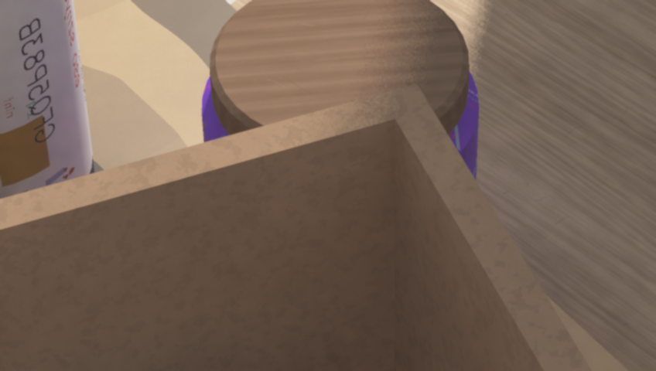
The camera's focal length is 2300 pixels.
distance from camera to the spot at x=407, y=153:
631 mm
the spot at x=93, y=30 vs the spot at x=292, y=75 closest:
the spot at x=292, y=75
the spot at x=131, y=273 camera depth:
637 mm
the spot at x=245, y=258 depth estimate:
650 mm
